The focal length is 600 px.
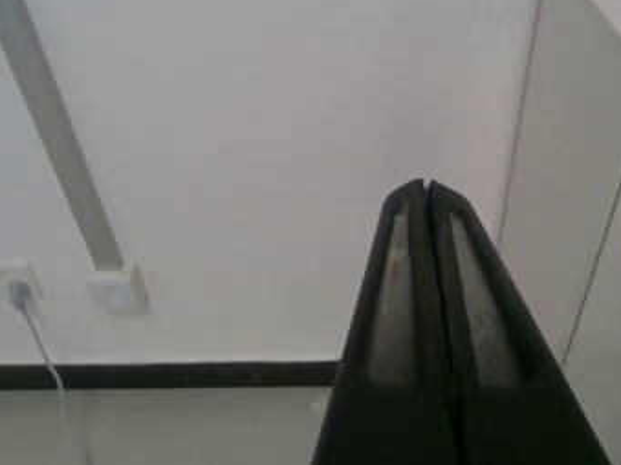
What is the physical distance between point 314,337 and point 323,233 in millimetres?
253

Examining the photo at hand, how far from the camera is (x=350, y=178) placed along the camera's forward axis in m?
0.838

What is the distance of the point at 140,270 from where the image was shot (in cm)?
98.4

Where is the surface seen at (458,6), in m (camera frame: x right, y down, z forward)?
(0.169, -0.257, 0.667)

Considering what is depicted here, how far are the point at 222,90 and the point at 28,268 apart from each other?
1.532 feet

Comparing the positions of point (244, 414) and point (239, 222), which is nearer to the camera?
point (239, 222)

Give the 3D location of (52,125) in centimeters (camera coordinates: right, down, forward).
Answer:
(-32.3, -13.6, 79.9)

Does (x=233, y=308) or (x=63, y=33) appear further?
(x=233, y=308)

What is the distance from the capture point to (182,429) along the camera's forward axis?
44.37 inches

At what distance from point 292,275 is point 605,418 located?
50.2 cm

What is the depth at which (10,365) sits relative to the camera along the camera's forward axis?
1.171 m

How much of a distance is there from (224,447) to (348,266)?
0.418 meters

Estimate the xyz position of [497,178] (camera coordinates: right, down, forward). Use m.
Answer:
(0.263, -0.076, 0.822)

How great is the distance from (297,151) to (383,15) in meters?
0.216

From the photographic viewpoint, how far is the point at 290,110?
773 millimetres

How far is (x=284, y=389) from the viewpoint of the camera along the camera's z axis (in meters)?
1.157

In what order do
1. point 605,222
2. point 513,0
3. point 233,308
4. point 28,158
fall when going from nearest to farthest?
1. point 605,222
2. point 513,0
3. point 28,158
4. point 233,308

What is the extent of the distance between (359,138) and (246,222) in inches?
8.79

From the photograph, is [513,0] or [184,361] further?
[184,361]

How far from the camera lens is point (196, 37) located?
0.717 metres

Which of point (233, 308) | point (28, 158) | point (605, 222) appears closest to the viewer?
point (605, 222)

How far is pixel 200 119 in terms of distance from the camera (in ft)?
2.594

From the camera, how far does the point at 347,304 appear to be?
3.334 feet
